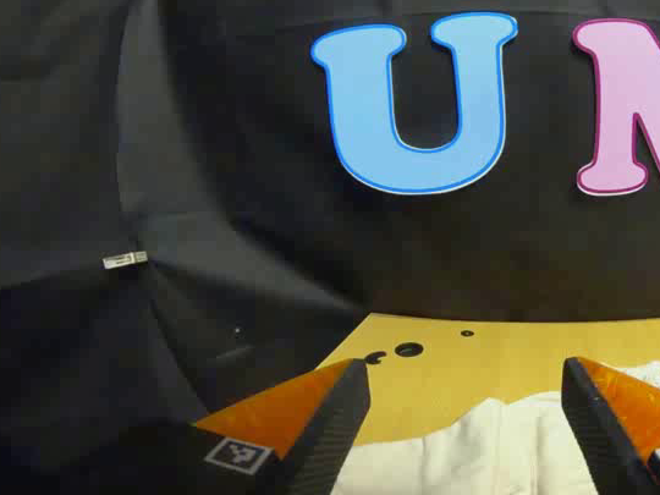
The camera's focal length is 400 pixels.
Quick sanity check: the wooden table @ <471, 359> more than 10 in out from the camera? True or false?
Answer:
True.
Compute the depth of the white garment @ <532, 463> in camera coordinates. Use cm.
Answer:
Approximately 36.8 cm.
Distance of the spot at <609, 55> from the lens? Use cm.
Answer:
Approximately 38.6 cm.
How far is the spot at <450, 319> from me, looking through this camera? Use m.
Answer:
Approximately 0.791 m.
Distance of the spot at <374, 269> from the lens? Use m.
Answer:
Approximately 0.767 m.
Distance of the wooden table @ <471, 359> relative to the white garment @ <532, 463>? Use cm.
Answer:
Approximately 29.2 cm.
